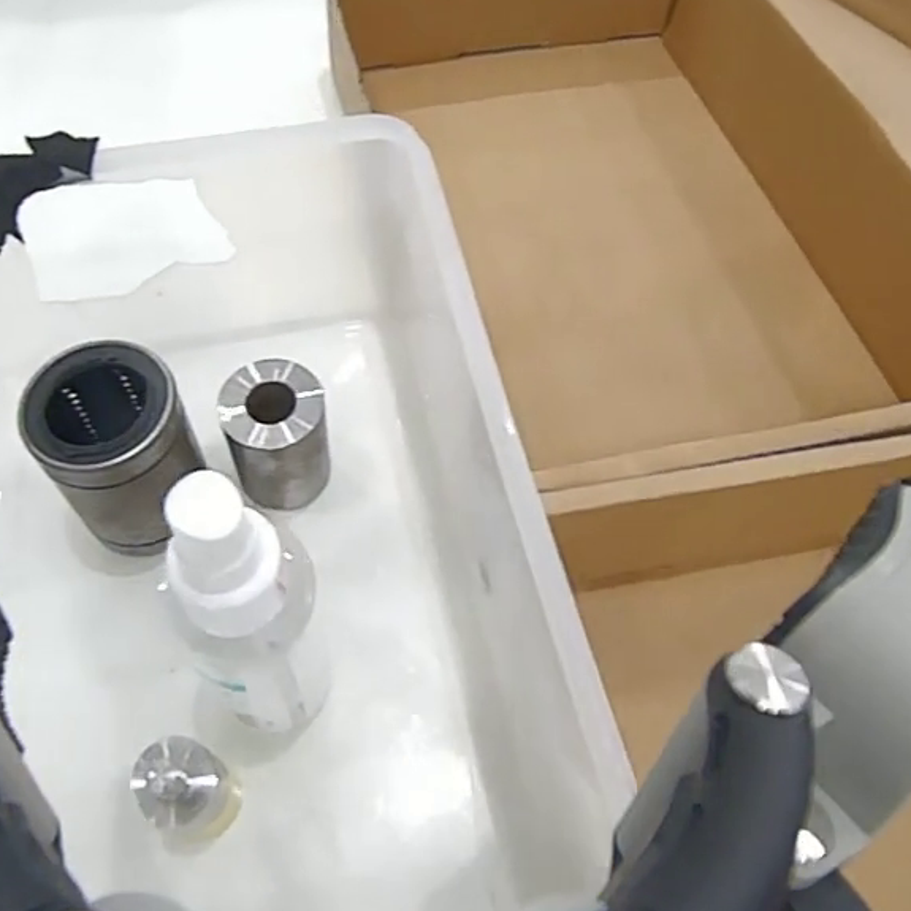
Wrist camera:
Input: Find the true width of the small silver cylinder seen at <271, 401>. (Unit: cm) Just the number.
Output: 3.4
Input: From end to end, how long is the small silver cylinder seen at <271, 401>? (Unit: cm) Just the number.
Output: 5.8
